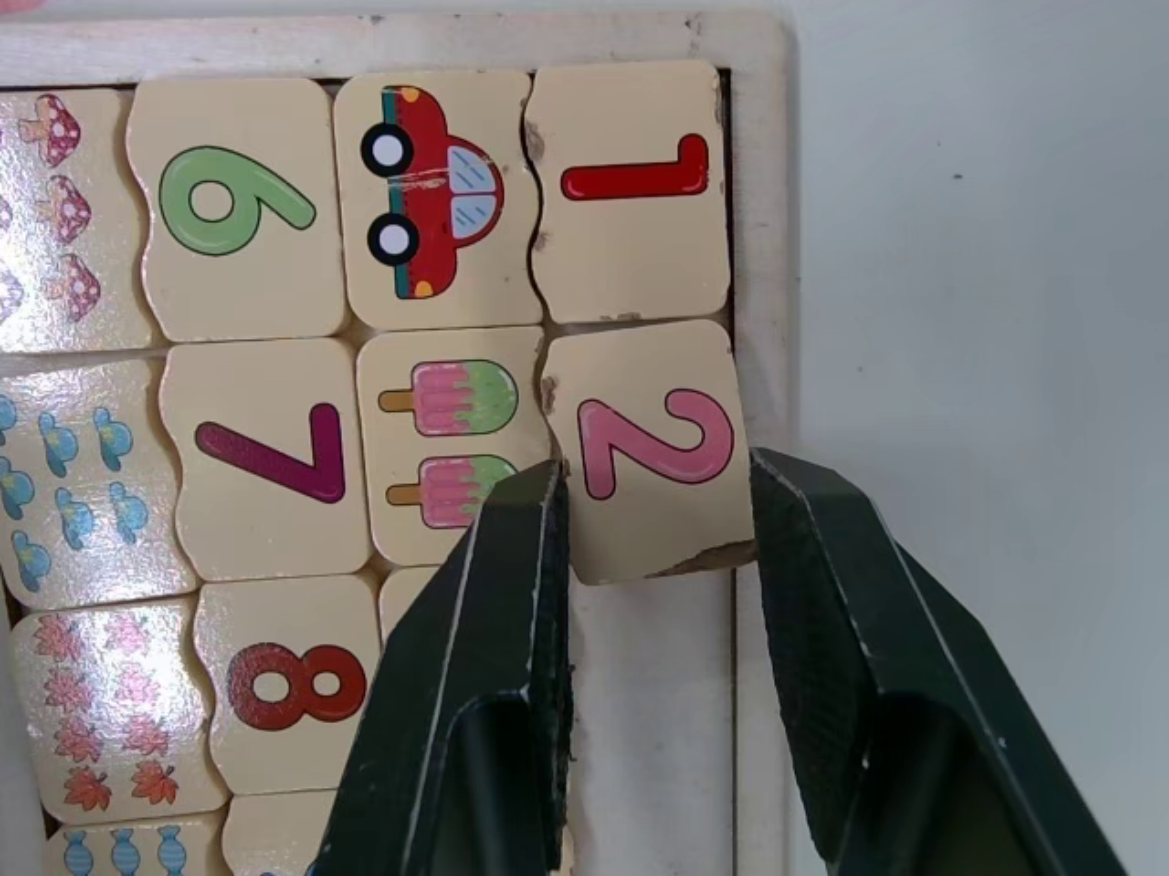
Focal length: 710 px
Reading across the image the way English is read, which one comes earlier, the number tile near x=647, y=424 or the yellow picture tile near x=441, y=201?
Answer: the yellow picture tile
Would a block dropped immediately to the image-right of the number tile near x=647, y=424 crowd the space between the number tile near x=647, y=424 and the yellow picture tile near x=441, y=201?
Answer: no
